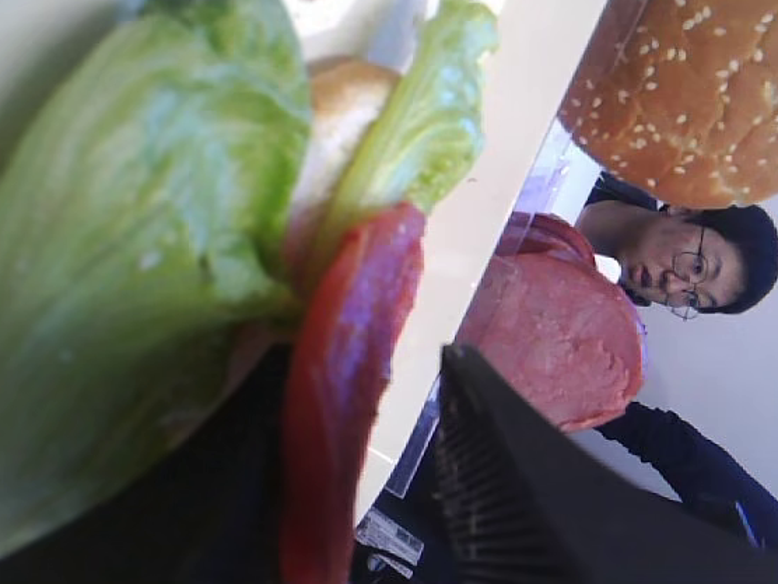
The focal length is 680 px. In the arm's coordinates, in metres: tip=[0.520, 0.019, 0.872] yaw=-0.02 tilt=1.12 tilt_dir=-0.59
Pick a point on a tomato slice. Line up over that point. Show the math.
Tomato slice: at (342, 409)
Spot straight below the gripper: (236, 321)
Error right in the image ≈ -0.013 m, after correcting for the viewing angle (in raw pixels, the point is right of the landing spot)
Error up in the image ≈ 0.019 m, after correcting for the viewing angle (in raw pixels, the point is below the landing spot)
Image right, in the arm's axes = (cos(yaw), sin(yaw)) = (cos(-0.02), sin(-0.02)) = (1.000, -0.020)
Image up, in the arm's axes = (-sin(yaw), cos(yaw)) = (0.020, 1.000)
Move = error right × image right + error up × image up = -0.013 × (1.000, -0.020) + 0.019 × (0.020, 1.000) = (-0.013, 0.019) m
Target = tip + move = (0.520, 0.019) + (-0.013, 0.019) = (0.507, 0.038) m
Length of the move = √((-0.013)² + 0.019²) = 0.023 m
Already lined up (within 0.02 m)? 0.023 ≥ 0.02, so no
